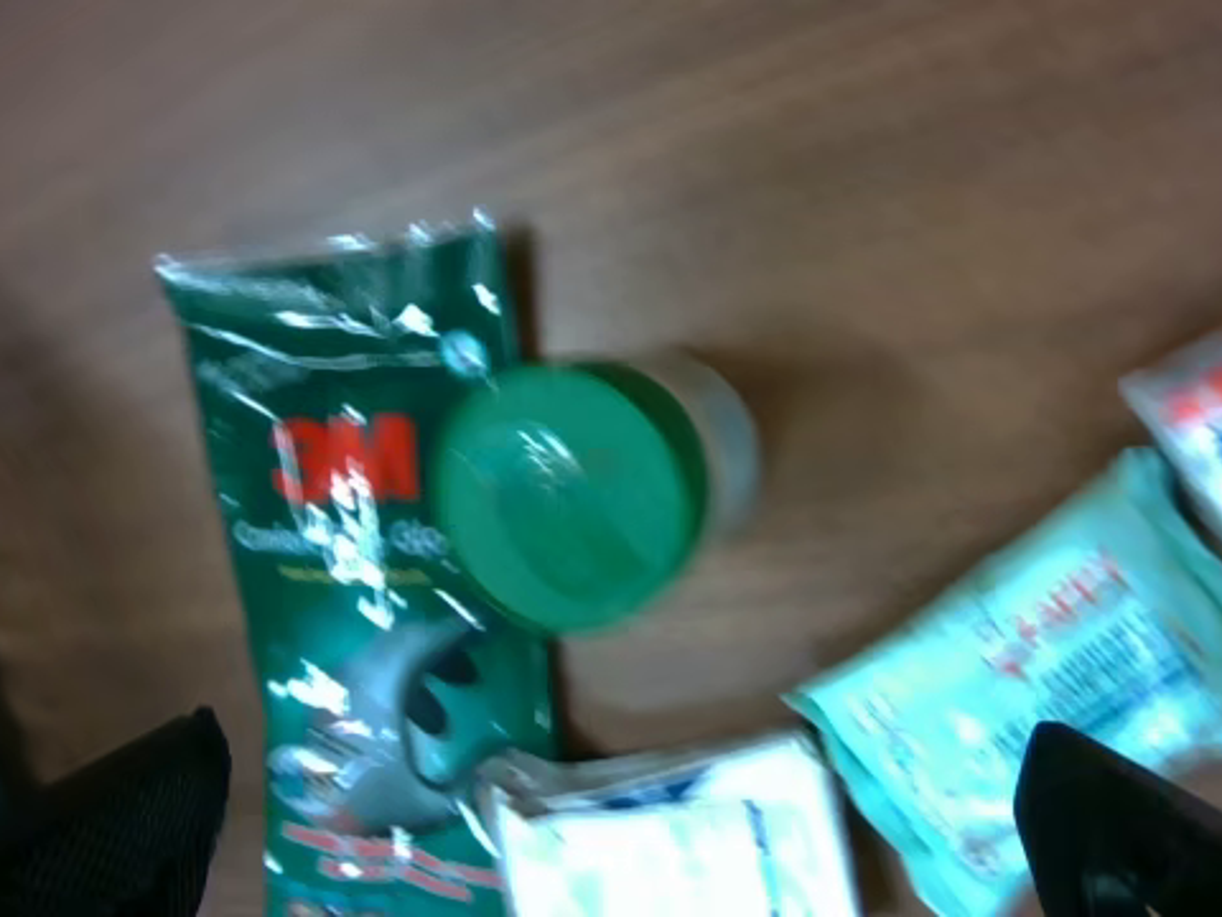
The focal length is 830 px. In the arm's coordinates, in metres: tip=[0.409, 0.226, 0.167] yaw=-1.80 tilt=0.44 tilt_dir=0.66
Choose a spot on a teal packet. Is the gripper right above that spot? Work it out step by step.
Teal packet: at (1095, 632)
Going straight down, the gripper lands at: (819, 486)
Offset right in the image ≈ 0.074 m
Offset up in the image ≈ -0.026 m
Image right, in the arm's axes = (cos(yaw), sin(yaw)) = (cos(-1.80), sin(-1.80)) = (-0.227, -0.974)
Image up, in the arm's axes = (-sin(yaw), cos(yaw)) = (0.974, -0.227)
Move = offset right × image right + offset up × image up = 0.074 × (-0.227, -0.974) + (-0.026) × (0.974, -0.227) = (-0.042, -0.066) m
New position = tip + move = (0.409, 0.226) + (-0.042, -0.066) = (0.367, 0.160) m
Distance to move = √((-0.042)² + (-0.066)²) = 0.078 m
Lined up (within 0.02 m)? 0.078 ≥ 0.02, so no
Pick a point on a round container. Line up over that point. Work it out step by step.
Round container: at (596, 457)
Going straight down, the gripper lands at: (819, 486)
Offset right in the image ≈ -0.040 m
Offset up in the image ≈ 0.019 m
Image right, in the arm's axes = (cos(yaw), sin(yaw)) = (cos(-1.80), sin(-1.80)) = (-0.227, -0.974)
Image up, in the arm's axes = (-sin(yaw), cos(yaw)) = (0.974, -0.227)
Move = offset right × image right + offset up × image up = -0.040 × (-0.227, -0.974) + 0.019 × (0.974, -0.227) = (0.028, 0.035) m
New position = tip + move = (0.409, 0.226) + (0.028, 0.035) = (0.437, 0.261) m
Distance to move = √(0.028² + 0.035²) = 0.045 m
Lined up before the move (within 0.02 m)? 0.045 ≥ 0.02, so no
